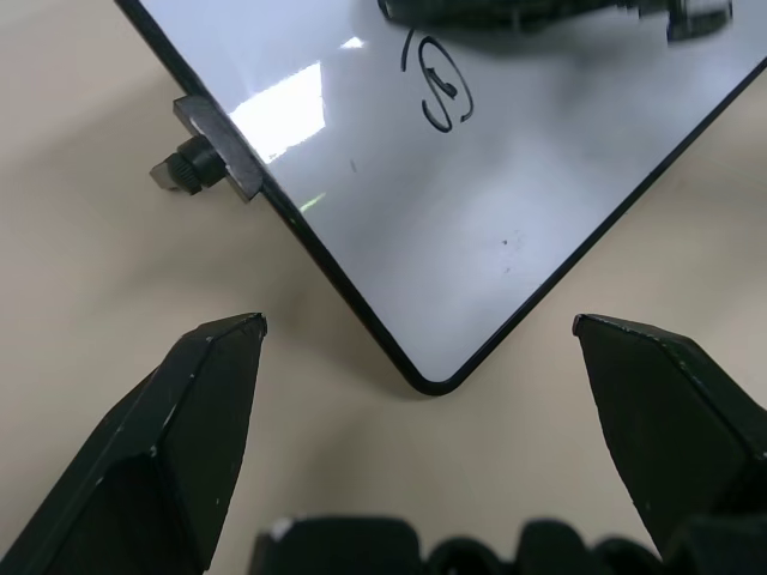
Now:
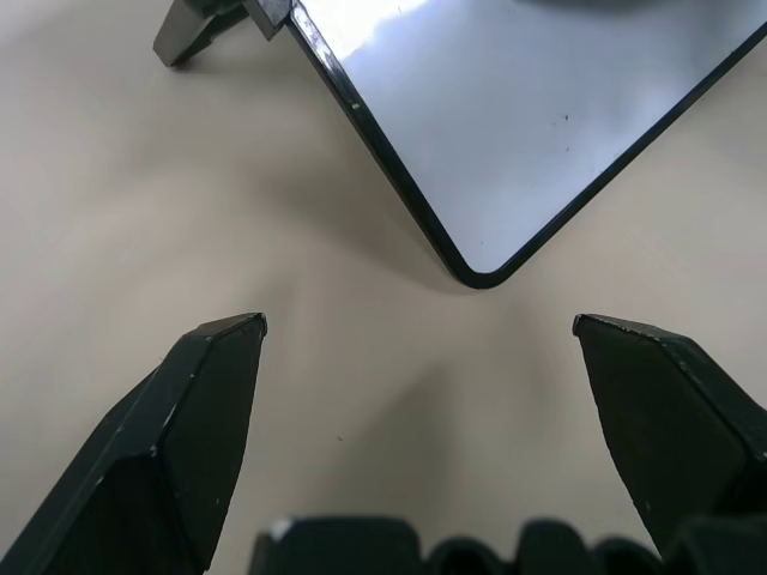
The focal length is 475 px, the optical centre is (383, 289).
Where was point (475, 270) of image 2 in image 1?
[428, 379]
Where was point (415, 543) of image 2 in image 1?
on the gripper
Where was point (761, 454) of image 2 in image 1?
on the gripper
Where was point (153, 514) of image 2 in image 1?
on the gripper
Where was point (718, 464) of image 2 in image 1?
on the gripper
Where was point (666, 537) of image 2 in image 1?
on the gripper
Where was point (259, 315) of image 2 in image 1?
on the gripper
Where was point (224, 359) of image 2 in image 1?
on the gripper
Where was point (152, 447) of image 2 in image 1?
on the gripper
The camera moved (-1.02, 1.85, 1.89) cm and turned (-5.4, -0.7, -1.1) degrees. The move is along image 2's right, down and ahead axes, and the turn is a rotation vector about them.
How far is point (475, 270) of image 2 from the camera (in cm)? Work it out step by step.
Match in image 1: (428, 379)
Lens distortion: small
Without the rotation = (428, 379) rotated by (5.4, 0.7, 1.1) degrees = (432, 334)
Shift in y = 334 - 270 = 64 px
Pixels from centre = 334 - 289 = 45 px
Depth = (focal length × move down - pixels from centre × move ahead) / shift = (475 × 1.85 - 45 × 1.89) / 64 = (878.75 - 85.05) / 64 = 793.7 / 64 = 12.4 cm
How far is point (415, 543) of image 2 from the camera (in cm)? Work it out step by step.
Match in image 1: it moves with the camera, so can't triangulate
Depth ≈ 5.6 cm
